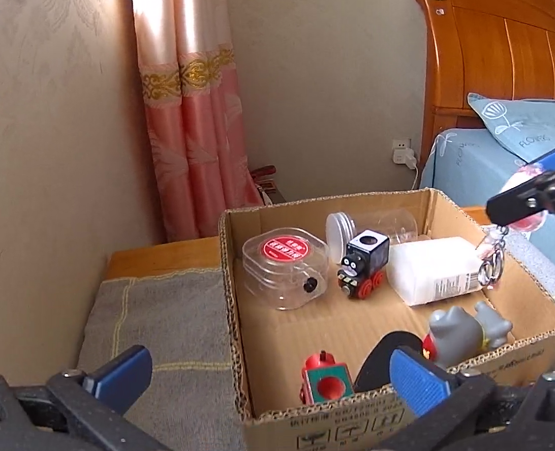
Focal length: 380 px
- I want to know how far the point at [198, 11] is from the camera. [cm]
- Roughly 57.8 centimetres.
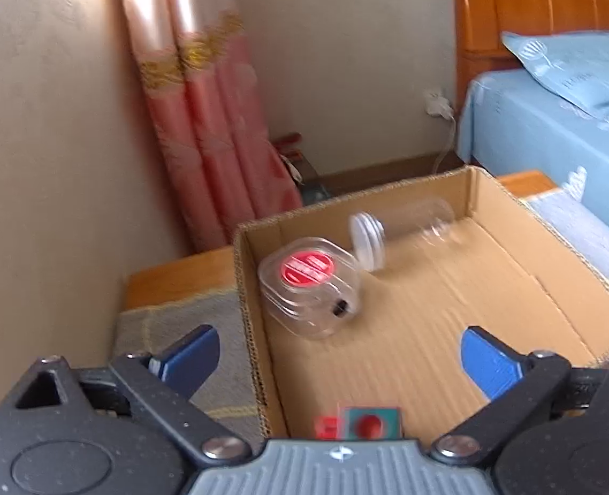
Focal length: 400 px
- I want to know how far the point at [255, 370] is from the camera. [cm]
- Roughly 24.1 centimetres.
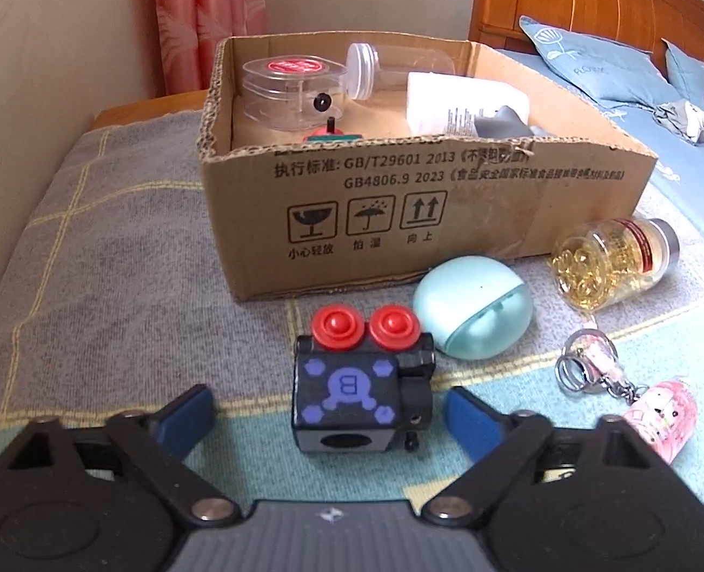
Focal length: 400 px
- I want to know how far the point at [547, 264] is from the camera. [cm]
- Roughly 22.6 centimetres.
